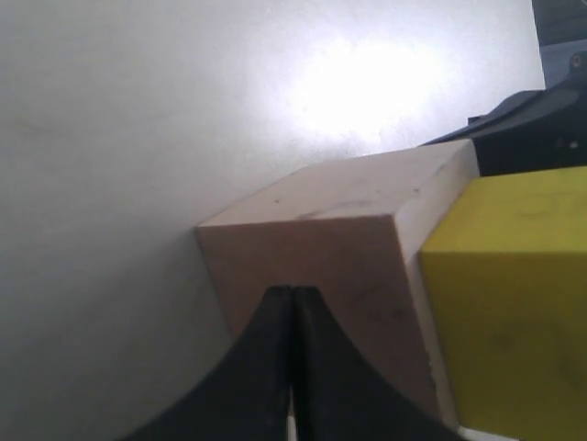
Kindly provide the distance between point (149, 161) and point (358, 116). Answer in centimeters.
15.0
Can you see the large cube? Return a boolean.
True
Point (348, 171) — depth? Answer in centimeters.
18.2
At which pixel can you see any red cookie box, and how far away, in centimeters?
Not visible.
